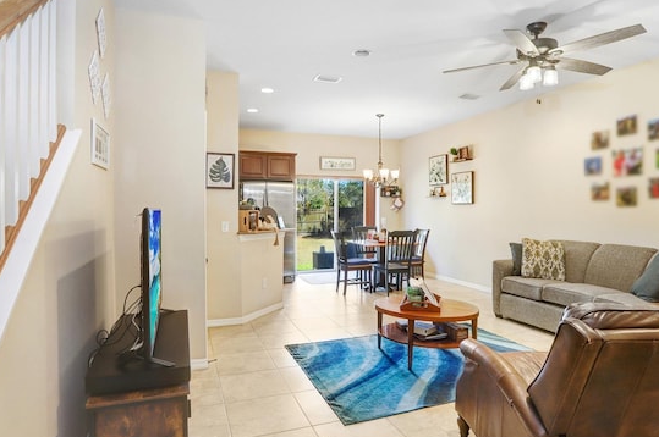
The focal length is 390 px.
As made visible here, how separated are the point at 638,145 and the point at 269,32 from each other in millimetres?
4001

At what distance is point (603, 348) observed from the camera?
134cm

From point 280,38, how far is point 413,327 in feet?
9.18

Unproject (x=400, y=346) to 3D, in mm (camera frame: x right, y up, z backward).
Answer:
(680, -1213, -3781)

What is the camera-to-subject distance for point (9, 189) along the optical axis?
54.3 inches

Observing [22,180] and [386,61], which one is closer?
[22,180]

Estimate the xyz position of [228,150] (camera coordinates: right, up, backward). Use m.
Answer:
(-1.10, 0.74, -4.32)

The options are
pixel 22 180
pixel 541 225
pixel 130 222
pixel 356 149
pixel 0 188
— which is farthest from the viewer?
pixel 356 149

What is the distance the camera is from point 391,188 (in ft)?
27.6

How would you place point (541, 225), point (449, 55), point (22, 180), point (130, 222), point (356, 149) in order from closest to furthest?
point (22, 180) < point (130, 222) < point (449, 55) < point (541, 225) < point (356, 149)

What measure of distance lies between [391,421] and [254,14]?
313cm

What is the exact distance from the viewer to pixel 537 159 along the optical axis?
5.37 m

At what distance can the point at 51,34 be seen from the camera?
178 cm

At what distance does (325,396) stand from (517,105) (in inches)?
193

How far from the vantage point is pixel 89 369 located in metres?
1.76

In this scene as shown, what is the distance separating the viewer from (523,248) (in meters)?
4.75

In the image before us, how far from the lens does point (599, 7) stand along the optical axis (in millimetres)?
2937

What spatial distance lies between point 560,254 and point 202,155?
411 centimetres

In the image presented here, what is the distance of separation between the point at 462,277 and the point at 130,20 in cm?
598

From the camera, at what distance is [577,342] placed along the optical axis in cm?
137

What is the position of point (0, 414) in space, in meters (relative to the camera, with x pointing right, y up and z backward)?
(-0.98, -0.59, -1.23)

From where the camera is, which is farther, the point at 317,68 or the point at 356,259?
the point at 356,259
